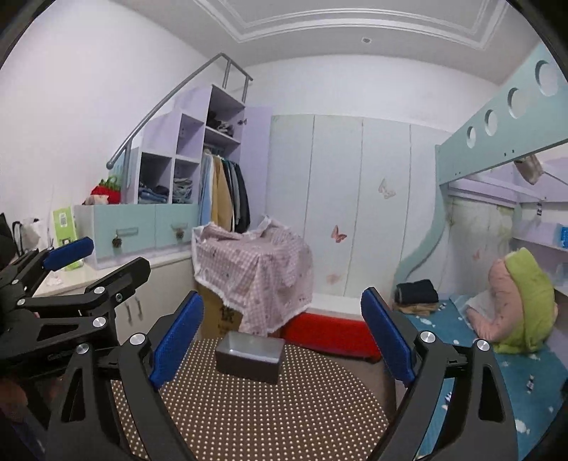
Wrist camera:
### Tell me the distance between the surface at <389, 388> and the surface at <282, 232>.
They're about 1.37 m apart.

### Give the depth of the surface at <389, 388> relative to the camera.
The camera is 1.04 m from the surface at <389, 388>.

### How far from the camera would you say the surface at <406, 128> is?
1.40 m.

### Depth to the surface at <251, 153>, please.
I'd say 1.78 m.

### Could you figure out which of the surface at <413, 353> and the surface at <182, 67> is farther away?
The more distant is the surface at <182, 67>.

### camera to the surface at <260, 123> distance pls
1.74 m.

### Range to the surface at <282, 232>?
I'd say 1.64 m.

